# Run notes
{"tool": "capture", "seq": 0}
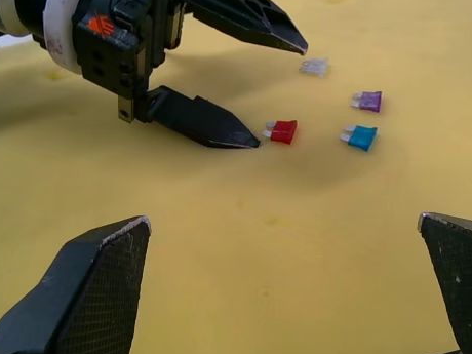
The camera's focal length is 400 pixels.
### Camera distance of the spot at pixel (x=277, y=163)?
227 millimetres.

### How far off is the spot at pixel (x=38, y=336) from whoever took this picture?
58 millimetres.

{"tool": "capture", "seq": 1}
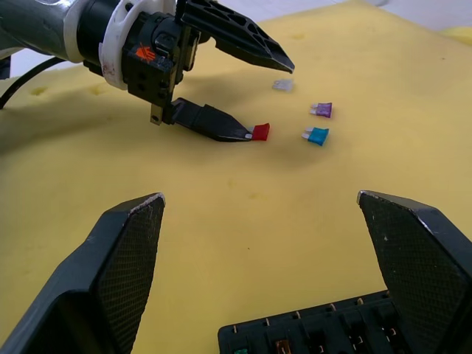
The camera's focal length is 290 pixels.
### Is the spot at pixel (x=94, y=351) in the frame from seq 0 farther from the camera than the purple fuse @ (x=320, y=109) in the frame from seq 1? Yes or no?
No.

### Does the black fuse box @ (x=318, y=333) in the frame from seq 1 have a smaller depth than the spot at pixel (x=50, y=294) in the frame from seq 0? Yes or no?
No.

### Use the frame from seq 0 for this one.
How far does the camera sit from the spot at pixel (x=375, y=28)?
338 millimetres.

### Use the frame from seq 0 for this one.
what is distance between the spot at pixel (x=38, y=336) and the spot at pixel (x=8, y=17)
214 millimetres.

